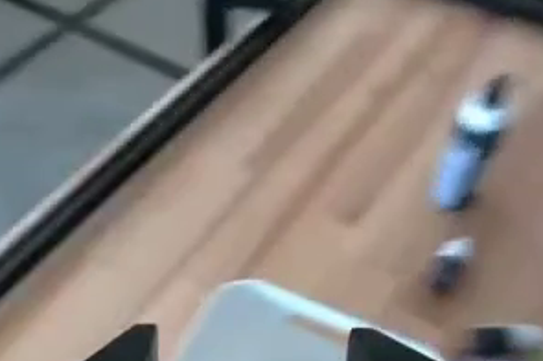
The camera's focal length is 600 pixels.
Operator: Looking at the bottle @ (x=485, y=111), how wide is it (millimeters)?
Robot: About 33 millimeters, judging by the image.
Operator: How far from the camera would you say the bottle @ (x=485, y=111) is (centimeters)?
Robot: It's 40.9 centimeters away.
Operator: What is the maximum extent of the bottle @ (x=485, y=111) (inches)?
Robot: I make the bottle @ (x=485, y=111) about 4.3 inches.
